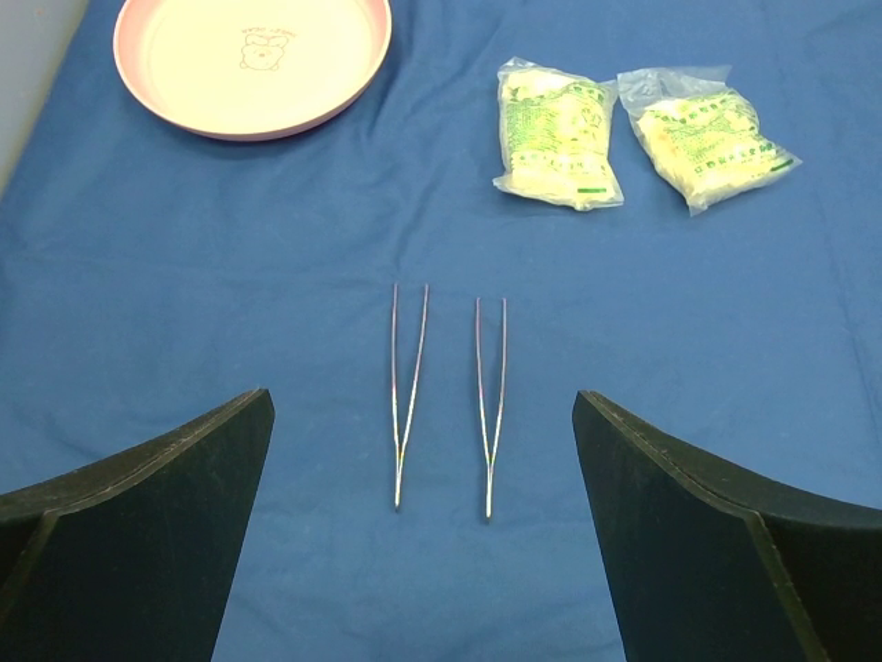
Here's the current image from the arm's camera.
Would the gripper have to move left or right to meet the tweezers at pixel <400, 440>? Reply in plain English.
To bring the tool in line with the tweezers at pixel <400, 440>, nudge it left.

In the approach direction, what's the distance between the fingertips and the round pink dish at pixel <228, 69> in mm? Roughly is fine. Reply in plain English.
The approach-axis offset between the TCP and the round pink dish is 344 millimeters.

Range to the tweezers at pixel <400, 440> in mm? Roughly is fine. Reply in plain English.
The distance from the camera to the tweezers at pixel <400, 440> is 311 millimeters.

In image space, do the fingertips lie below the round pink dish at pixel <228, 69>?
Yes.

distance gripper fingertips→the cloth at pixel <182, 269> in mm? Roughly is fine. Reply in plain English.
From the end effector fingertips to the cloth it is 266 millimeters.

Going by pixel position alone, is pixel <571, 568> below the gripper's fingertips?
Yes.

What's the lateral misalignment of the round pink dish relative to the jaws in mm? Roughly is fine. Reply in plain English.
With respect to the gripper tips, the lateral displacement of the round pink dish is 161 millimeters to the left.

